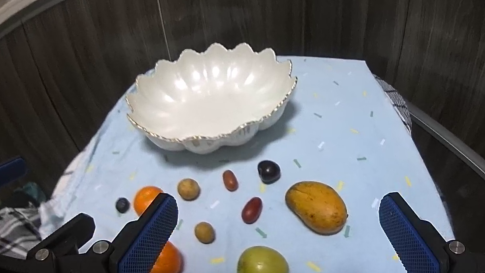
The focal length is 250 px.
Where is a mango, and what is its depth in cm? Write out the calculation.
Position in the image: (315, 201)
Edges: (302, 221), (334, 189)
Span in pixels = √((334 − 302)² + (221 − 189)²) = 45 px
True span ≈ 4.8 cm
Depth = focal length × true span ÷ span in pixels = 250 × 4.8 ÷ 45 = 26.7 cm
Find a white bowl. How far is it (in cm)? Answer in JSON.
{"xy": [202, 102], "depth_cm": 43.5}
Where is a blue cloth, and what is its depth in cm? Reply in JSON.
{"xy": [339, 133], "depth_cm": 37.0}
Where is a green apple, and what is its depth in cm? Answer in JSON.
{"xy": [262, 268], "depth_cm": 17.9}
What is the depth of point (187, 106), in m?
0.43
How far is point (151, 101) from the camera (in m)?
0.40
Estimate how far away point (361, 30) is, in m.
0.56
